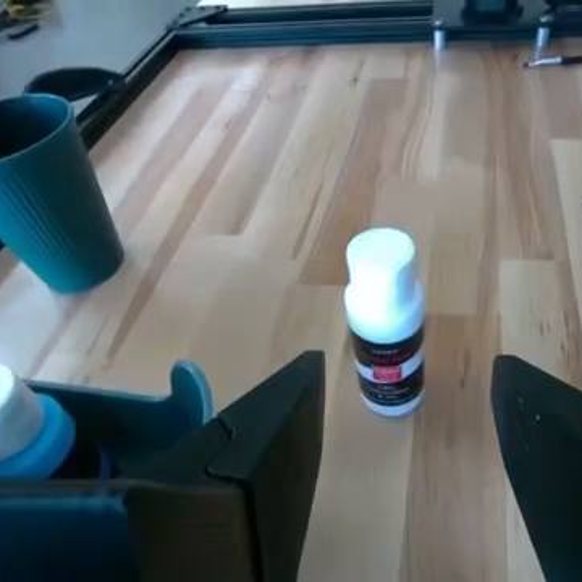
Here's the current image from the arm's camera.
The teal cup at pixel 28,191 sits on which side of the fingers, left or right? left
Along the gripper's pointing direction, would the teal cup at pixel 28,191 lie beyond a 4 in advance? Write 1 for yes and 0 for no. 1
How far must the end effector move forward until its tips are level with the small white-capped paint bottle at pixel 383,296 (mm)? 97
